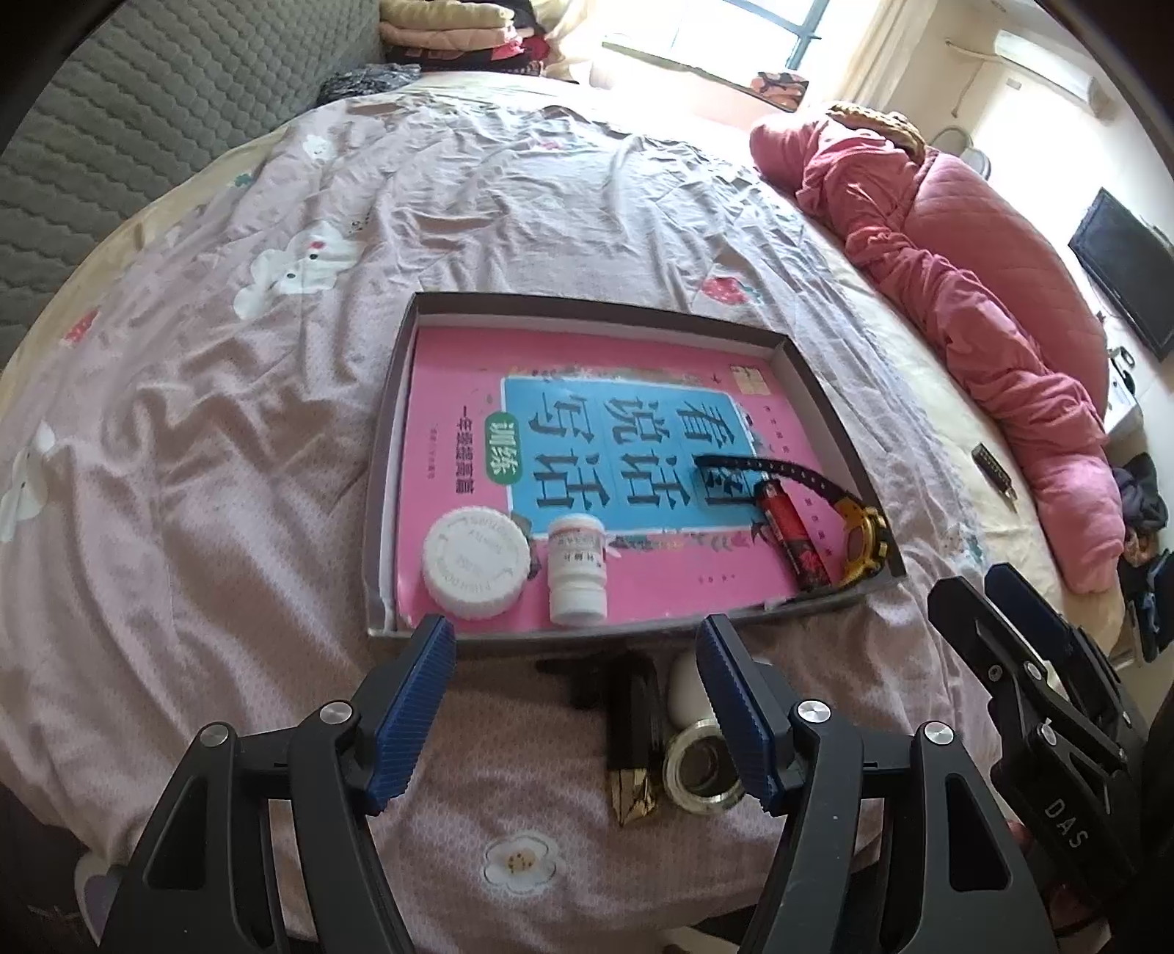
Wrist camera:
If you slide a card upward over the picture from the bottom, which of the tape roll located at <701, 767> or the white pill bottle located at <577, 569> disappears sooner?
the tape roll

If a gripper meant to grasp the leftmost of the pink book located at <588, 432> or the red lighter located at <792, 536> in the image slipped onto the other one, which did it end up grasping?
the red lighter

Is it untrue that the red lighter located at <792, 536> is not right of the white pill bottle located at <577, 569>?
yes

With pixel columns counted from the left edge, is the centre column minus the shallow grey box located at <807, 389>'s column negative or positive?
negative

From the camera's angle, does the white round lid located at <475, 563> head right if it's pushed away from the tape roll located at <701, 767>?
no

